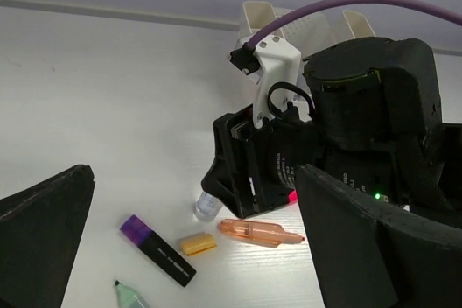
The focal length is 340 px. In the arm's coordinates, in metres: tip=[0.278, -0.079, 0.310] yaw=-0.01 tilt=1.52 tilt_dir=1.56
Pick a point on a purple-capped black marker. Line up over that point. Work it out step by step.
Purple-capped black marker: pixel (136, 231)
Going straight down, the gripper lands at: (150, 300)
Error right in the picture ≈ -0.024 m
Error up in the picture ≈ 0.072 m
Picture right, in the arm's axes = (cos(yaw), sin(yaw)) = (cos(-0.01), sin(-0.01)) = (1.000, -0.010)
Picture up, in the arm's axes = (-sin(yaw), cos(yaw)) = (0.010, 1.000)
Move = error right × picture right + error up × picture up = -0.024 × (1.000, -0.010) + 0.072 × (0.010, 1.000) = (-0.023, 0.072) m
Target = tip + move = (0.278, -0.079) + (-0.023, 0.072) = (0.255, -0.007) m
Distance to move = √((-0.023)² + 0.072²) = 0.076 m
Already lined up (within 0.02 m)? 0.076 ≥ 0.02, so no
